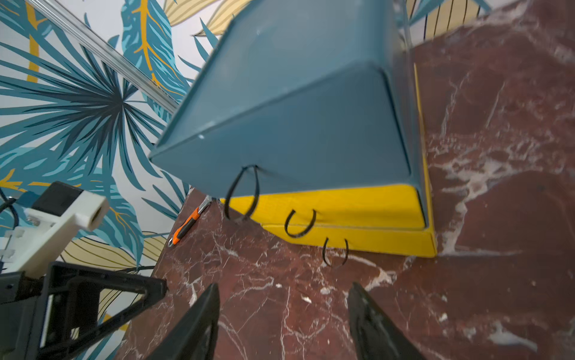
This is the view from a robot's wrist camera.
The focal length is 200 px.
Distance between point column 403, row 331 and point column 225, row 149 please
In cm, please. Approximately 23 centimeters.
Distance of point column 515, row 206 from the lens in cm? Approximately 19 centimeters.
I want to know how far point column 225, row 149 is from the camera. In cm, please. Approximately 12 centimeters.
Is point column 414, row 228 less than 7 centimeters from the camera? No.
At what distance from the camera does point column 306, row 320 appear in cm? Approximately 25 centimeters.
Need depth of point column 96, row 131 from the camera. In cm, please. Approximately 54 centimeters.
Which is the closer of the two, point column 118, row 89 or point column 403, row 331? Point column 403, row 331.
